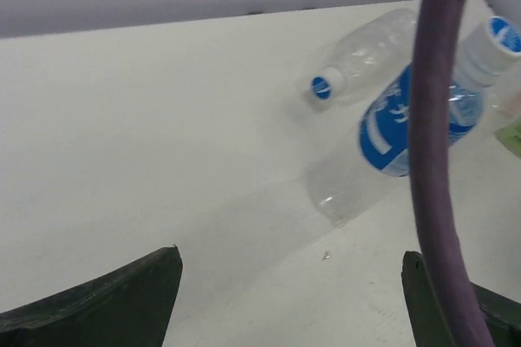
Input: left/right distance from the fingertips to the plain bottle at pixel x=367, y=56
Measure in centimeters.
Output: right by 7.9cm
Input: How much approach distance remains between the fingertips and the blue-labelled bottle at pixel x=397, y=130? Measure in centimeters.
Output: 12.1cm
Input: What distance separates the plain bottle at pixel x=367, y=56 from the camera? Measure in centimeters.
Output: 45.3cm
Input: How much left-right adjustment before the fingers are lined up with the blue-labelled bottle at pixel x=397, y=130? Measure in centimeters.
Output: right by 6.7cm
